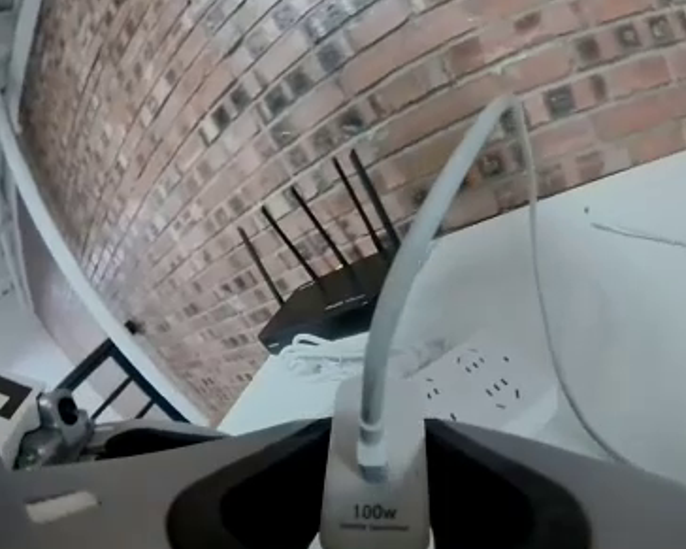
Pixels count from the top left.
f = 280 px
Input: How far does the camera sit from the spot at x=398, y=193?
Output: 0.520 m
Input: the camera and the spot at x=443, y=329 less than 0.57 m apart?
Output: Yes
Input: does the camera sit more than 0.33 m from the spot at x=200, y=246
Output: Yes
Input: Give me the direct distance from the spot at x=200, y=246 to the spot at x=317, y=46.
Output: 0.630 m
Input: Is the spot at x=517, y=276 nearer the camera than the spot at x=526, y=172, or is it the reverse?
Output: The spot at x=517, y=276
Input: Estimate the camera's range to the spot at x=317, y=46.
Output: 0.435 m
